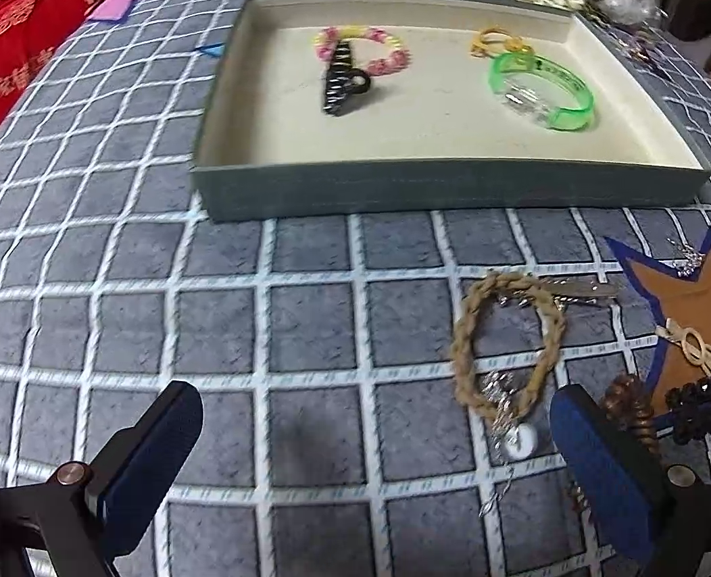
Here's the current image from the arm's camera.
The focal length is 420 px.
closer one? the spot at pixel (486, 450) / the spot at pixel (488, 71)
The nearer one is the spot at pixel (486, 450).
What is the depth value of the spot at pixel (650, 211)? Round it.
0.20 meters or so.
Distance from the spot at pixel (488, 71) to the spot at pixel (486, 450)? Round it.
It's about 0.23 meters.
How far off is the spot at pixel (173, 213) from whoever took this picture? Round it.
It's about 0.19 meters away.
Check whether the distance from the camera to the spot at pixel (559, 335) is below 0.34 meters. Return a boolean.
true
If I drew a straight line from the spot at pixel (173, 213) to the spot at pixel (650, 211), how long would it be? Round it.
Somewhere around 0.27 meters.
